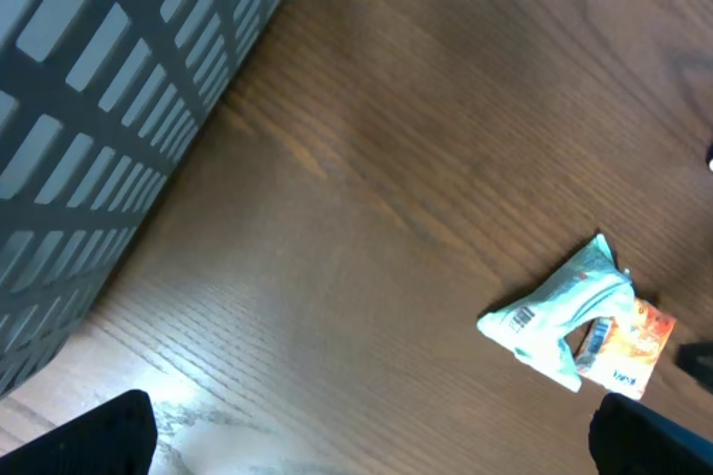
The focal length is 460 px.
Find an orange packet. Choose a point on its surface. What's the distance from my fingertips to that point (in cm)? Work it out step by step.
Where the fingertips would meet: at (366, 419), depth: about 9.5 cm
Orange packet: at (620, 349), depth: about 35.7 cm
Forward = object depth - fingertip depth = 35.7 - 9.5 = 26.2 cm
Right of the fingertips: about 19.6 cm
Down from the fingertips: about 3.9 cm
Total distance = sqrt(forward^2 + right^2 + down^2) = sqrt(26.2^2 + 19.6^2 + 3.9^2) = 33.0 cm
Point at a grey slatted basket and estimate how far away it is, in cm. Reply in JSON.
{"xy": [41, 175], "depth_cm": 14.3}
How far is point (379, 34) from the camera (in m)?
0.35
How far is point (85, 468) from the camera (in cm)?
7.6
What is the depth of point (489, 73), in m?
0.37
